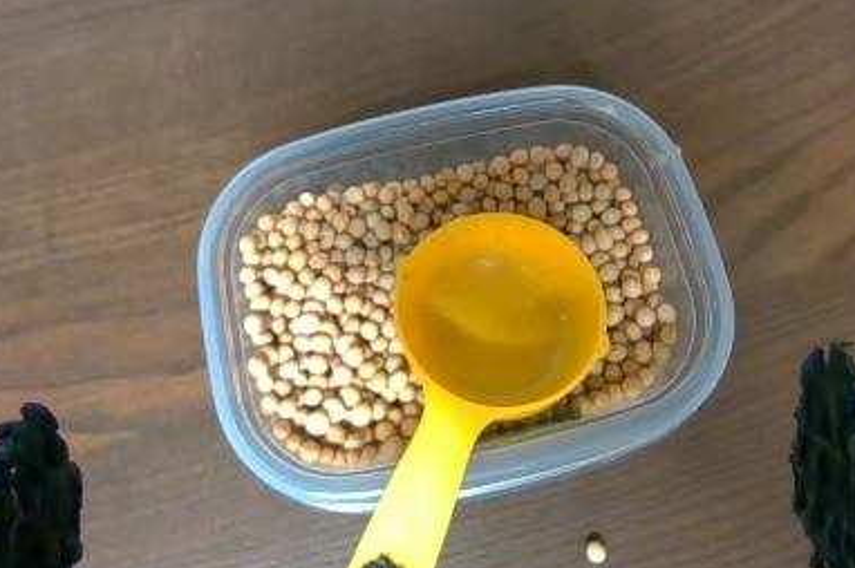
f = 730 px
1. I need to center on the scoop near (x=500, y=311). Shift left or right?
Right
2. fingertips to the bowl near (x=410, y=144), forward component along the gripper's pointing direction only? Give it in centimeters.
Approximately 16.1 centimetres
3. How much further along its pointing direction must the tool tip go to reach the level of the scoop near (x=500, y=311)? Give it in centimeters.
Approximately 12.5 centimetres
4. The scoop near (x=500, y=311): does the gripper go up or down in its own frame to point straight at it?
Down
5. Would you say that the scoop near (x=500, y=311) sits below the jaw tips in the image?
No
